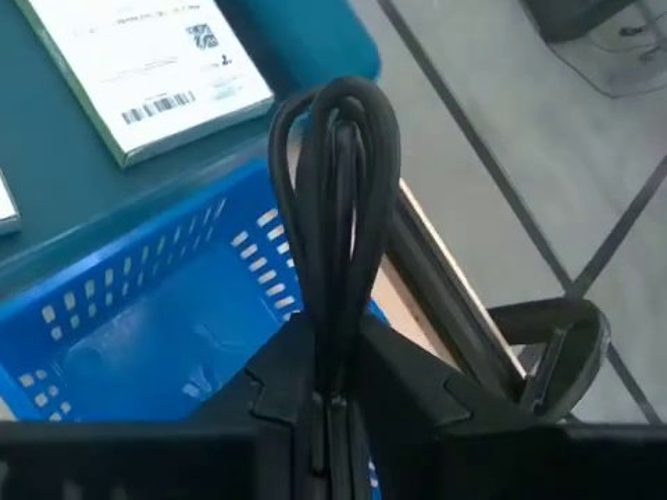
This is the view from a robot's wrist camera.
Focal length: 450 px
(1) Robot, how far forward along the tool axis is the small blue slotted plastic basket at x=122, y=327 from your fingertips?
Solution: 0.065 m from the fingertips.
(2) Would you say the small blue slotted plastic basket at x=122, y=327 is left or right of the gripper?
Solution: Confirmed: left.
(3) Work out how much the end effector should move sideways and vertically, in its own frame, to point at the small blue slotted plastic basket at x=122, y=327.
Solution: It's 0.079 m to the left and 0.037 m down.
